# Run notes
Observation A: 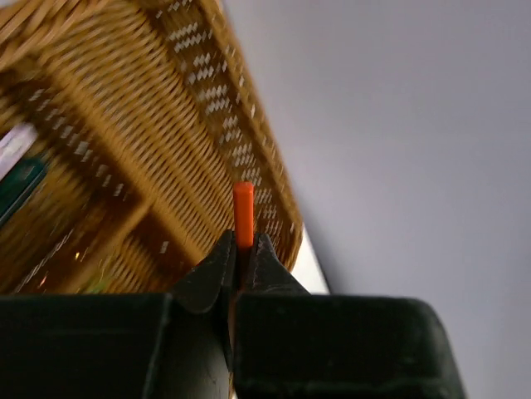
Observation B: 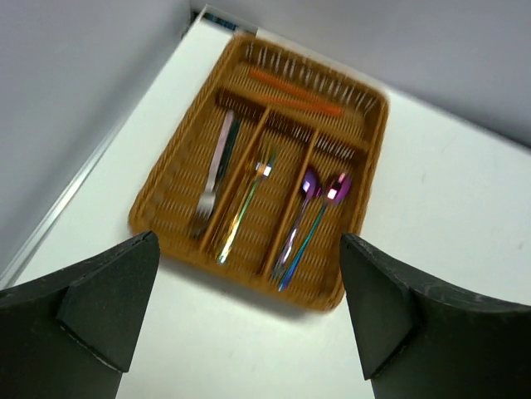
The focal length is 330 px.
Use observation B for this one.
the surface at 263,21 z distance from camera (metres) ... 0.64
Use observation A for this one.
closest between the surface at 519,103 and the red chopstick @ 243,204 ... red chopstick @ 243,204
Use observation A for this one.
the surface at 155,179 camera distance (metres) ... 0.25
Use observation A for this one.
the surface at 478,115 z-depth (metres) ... 0.29
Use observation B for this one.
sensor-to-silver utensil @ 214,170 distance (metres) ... 0.49
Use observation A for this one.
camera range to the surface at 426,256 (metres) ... 0.46
